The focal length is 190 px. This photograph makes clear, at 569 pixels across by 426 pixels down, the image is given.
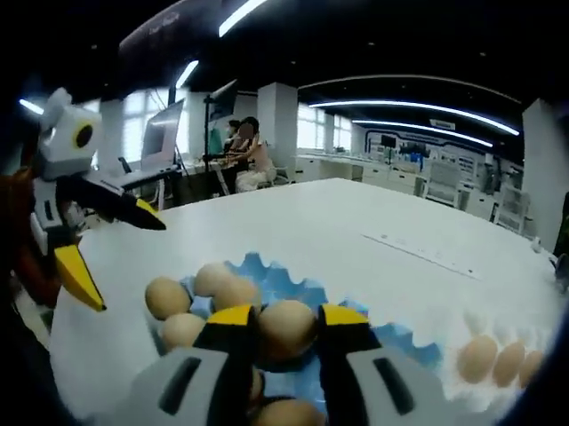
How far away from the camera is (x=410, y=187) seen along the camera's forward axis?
6.835 feet

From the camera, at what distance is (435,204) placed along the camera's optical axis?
2.478ft

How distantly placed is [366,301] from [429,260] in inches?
7.92

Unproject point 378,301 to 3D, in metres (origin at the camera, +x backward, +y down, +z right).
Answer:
(-0.233, 0.120, 0.134)

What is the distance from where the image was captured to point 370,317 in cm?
20.6

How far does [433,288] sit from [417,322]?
3.58 inches

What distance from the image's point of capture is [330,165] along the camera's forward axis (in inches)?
91.08

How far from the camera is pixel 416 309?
0.195 meters

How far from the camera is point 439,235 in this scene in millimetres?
407

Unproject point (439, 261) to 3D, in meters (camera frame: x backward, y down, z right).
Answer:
(-0.291, 0.088, 0.324)

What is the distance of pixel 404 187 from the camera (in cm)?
214.2

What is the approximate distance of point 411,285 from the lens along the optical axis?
249 mm

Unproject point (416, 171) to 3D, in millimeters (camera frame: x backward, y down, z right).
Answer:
(-2056, -663, 1780)

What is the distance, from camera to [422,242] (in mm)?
388
